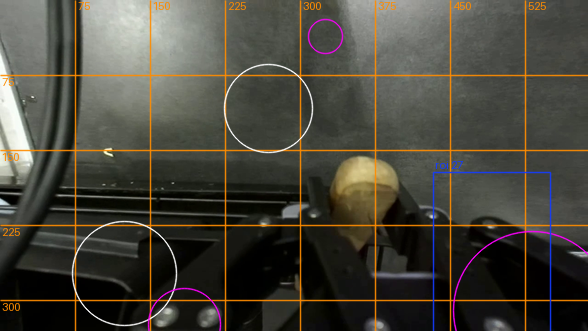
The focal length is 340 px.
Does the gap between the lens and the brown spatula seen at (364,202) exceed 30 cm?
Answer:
no
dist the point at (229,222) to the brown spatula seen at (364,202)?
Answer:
12.6 cm
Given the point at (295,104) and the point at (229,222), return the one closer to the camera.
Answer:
the point at (229,222)
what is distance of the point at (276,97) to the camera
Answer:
29.6 cm
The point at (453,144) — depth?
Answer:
30.9 cm
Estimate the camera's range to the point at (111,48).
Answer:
28.2 cm
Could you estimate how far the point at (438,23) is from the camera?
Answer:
27.2 cm
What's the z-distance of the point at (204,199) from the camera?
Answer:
27.3 cm
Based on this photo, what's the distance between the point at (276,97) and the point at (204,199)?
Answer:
10.7 cm
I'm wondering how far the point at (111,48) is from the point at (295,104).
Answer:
16.1 cm
